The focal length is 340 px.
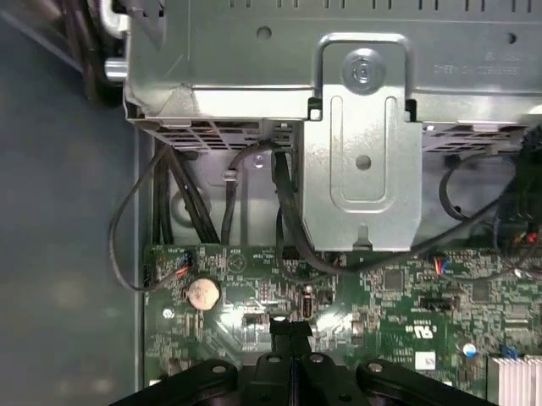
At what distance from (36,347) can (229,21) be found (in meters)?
0.142

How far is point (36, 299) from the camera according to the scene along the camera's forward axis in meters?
0.116

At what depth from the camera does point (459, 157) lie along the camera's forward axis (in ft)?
0.772

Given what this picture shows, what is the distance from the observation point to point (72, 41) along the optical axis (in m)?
0.125

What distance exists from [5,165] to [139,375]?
16.6cm

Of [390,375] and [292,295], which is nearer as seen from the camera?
[390,375]

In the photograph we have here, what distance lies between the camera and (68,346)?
139 mm

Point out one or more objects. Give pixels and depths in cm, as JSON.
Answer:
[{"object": "coin battery", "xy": [204, 293], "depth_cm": 21.3}, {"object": "metal drive cage", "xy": [364, 127], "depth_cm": 13.5}]

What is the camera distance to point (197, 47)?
0.134m

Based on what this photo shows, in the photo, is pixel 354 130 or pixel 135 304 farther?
pixel 135 304

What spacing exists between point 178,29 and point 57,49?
4.8 cm

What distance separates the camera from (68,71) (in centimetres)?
13.6

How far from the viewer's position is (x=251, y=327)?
0.720 feet

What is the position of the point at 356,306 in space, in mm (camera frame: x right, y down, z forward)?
(57, 65, 220)

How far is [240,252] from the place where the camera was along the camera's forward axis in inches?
8.62

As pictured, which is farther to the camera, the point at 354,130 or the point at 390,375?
the point at 354,130

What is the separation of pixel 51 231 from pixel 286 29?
12.1 cm

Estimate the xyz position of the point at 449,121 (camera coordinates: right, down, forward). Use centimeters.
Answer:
(7.4, -3.6, 13.9)
